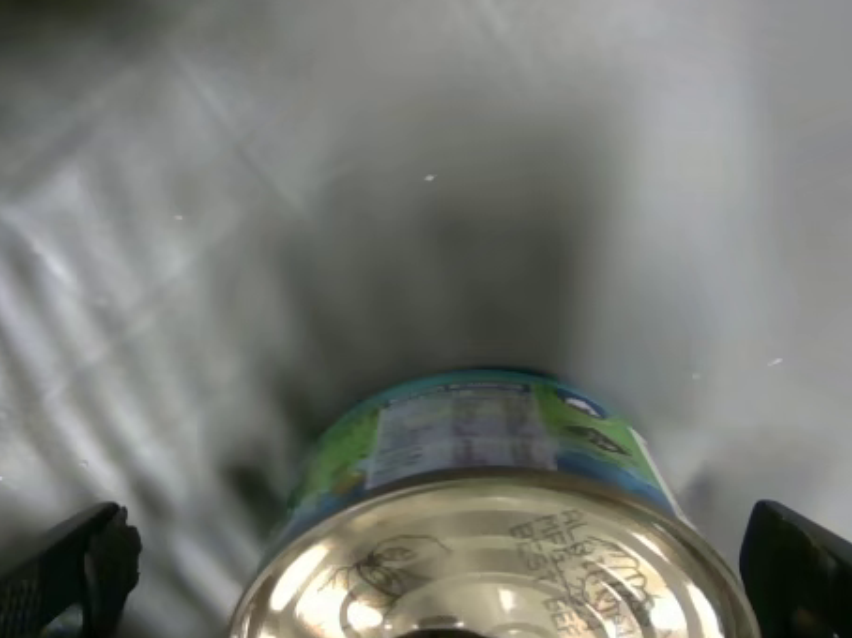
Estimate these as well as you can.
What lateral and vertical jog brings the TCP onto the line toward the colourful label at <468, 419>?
right: 0.5 cm; up: 2.0 cm
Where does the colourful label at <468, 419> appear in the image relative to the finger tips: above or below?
above
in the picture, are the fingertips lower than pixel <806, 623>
no
